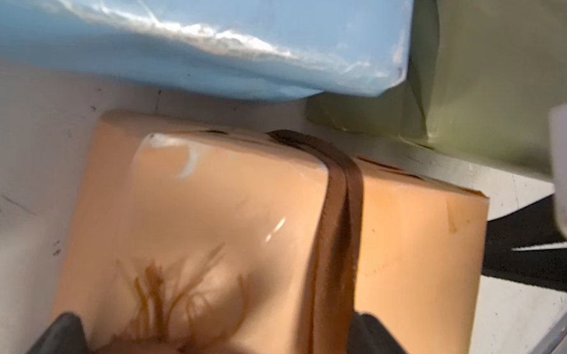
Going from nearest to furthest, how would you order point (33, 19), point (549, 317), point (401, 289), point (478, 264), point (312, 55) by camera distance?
point (33, 19) → point (312, 55) → point (401, 289) → point (478, 264) → point (549, 317)

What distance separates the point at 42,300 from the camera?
145mm

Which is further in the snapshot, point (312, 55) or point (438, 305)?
point (438, 305)

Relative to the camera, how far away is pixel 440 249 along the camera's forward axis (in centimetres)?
15.2

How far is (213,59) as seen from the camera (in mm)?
91

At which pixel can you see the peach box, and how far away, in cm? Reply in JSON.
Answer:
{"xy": [220, 194], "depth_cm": 9.1}

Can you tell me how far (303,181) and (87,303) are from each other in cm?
5.1

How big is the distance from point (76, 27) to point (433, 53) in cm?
11.3

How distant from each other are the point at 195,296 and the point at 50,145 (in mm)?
82

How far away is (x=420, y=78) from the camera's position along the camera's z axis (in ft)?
0.48

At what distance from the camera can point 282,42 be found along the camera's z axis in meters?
0.09

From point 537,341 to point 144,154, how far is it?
0.33 meters

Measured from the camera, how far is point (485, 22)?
0.503ft

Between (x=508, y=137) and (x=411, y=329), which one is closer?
(x=411, y=329)

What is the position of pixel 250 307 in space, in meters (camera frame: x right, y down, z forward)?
(-0.008, 0.024, 0.094)

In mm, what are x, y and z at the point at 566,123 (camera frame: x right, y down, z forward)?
(62, -12, 106)

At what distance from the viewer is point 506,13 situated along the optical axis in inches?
6.22

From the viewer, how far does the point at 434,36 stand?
14.3cm
